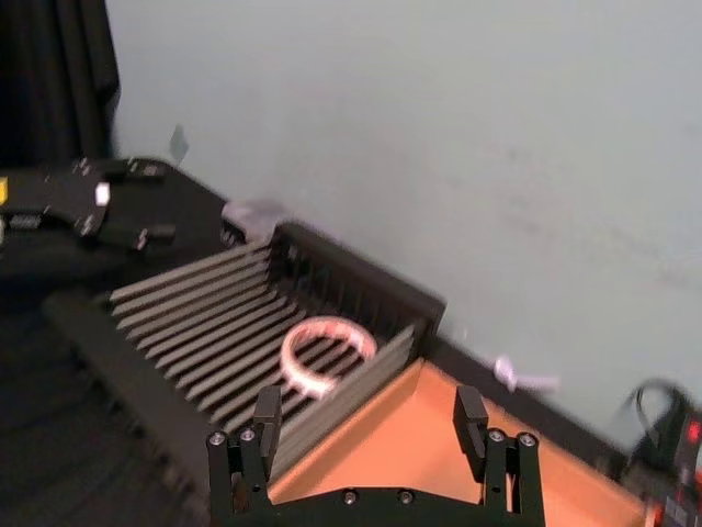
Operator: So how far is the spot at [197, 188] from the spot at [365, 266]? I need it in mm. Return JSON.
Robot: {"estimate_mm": 445}
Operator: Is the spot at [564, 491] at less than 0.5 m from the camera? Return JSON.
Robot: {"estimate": true}
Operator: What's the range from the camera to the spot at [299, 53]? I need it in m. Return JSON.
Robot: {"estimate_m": 0.545}
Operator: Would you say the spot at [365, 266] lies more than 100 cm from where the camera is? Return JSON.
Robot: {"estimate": false}
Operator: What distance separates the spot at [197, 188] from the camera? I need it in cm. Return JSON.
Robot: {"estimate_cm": 75.2}
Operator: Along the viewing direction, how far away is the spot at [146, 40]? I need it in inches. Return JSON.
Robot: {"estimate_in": 31.0}
